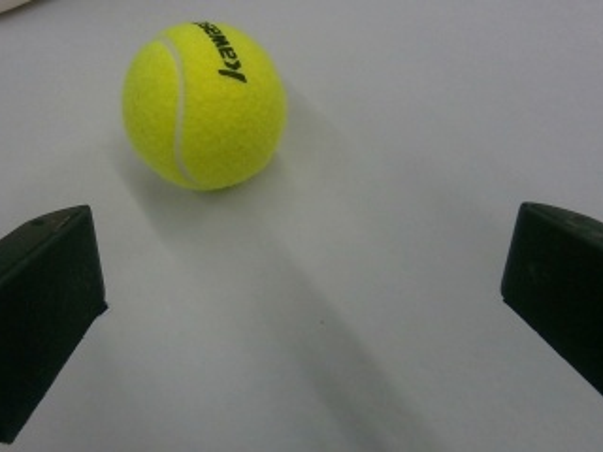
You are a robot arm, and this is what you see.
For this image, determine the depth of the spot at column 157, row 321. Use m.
0.158 m
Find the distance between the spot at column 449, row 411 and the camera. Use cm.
15.1 cm
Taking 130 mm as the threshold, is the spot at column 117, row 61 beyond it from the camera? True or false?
True
